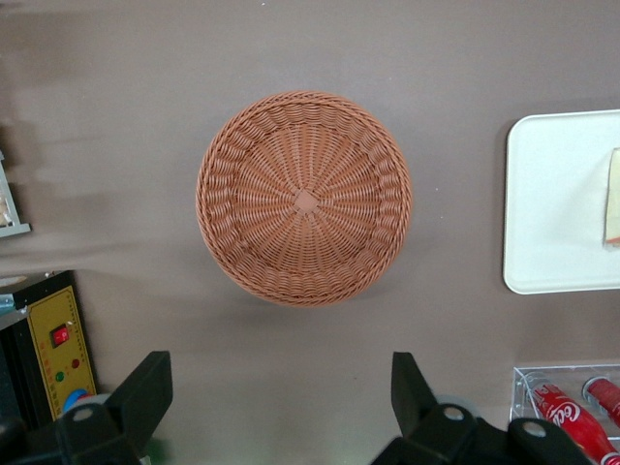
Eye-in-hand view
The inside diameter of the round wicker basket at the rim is 27.3cm.
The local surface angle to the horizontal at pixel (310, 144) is 1°.
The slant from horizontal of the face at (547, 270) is 0°.
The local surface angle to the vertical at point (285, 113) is 31°.
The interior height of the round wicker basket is 4.6cm.
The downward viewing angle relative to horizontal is 80°.
